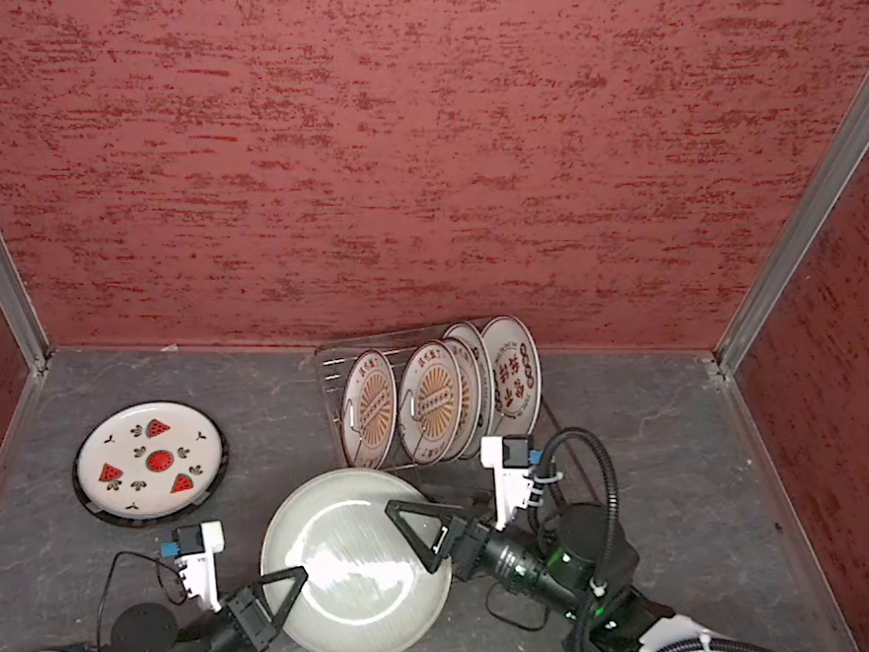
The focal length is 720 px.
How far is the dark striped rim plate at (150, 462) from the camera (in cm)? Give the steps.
Opposite edges: (70, 462), (231, 462)
Actual size ≈ 23.7 cm
Apparent size = 231 − 70 = 161 px
Depth = focal length × actual size / apparent size = 720 × 23.7 / 161 = 106.0 cm
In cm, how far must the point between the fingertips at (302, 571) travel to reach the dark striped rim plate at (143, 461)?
40.2
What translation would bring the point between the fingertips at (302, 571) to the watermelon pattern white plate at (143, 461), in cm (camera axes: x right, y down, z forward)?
-25.7, -10.4, 29.1
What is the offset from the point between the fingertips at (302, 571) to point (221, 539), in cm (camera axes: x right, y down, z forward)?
-8.1, -4.2, -4.2
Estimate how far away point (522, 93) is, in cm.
92.8
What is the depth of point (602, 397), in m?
1.191
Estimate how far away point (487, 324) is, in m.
1.086
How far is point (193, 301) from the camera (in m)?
1.204
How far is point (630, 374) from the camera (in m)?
1.225
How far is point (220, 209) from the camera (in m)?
1.069
